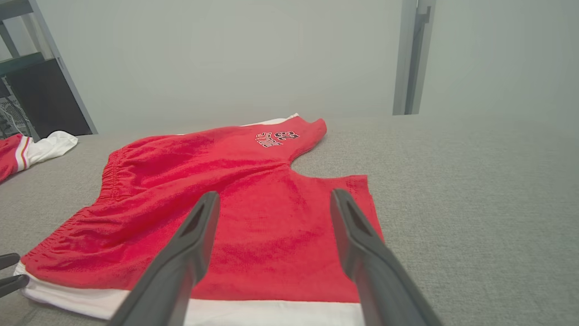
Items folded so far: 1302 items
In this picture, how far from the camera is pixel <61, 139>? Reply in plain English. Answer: From the lens, pixel <61, 139> is about 18.9in away.
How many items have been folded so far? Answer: So far, 1302 items have been folded.
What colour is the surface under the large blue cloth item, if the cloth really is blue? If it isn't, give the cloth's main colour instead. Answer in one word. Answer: Red
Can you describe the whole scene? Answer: A large red fabric item with white edging and a small patterned patch is spread on a grey surface, with two dark gripper fingers in front of it. Another piece of red and white fabric lies at the left edge. Behind the surface is a pale panel, with a dark boxy object at the upper left.
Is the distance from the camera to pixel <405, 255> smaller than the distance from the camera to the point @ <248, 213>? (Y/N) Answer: Y
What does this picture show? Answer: It shows a gripper's view of a red and white piece of fabric clothing laid out on a grey surface in front of a pale panel.
